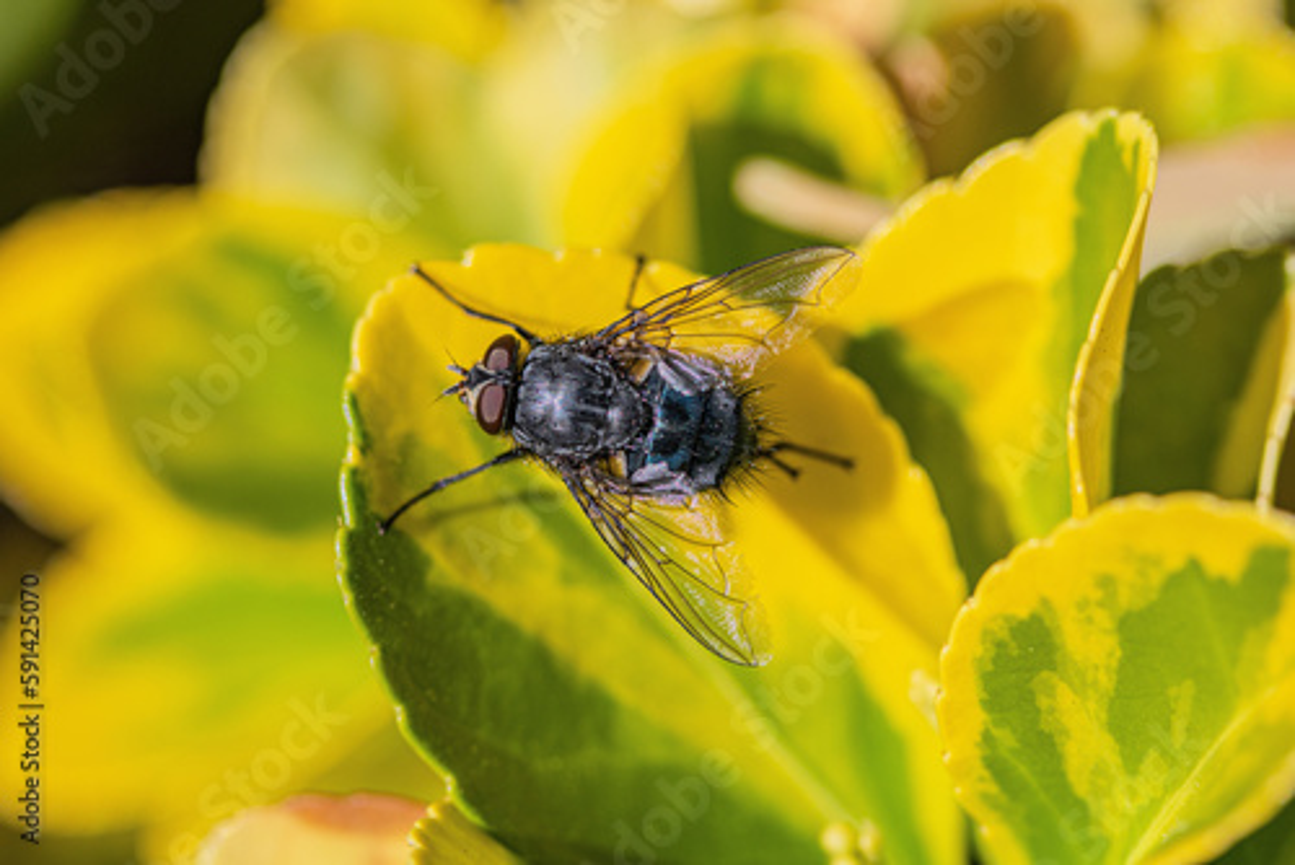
Operator: Now find how far the sunlit leaf at (1001, 317) is from the fly at (659, 423). Tell me briefly.
Robot: ~1.8 cm
Operator: Tell me the distance from the viewpoint to the sunlit leaf at (1001, 317). Tell me briefly.
Robot: Looks like 7.0 cm.
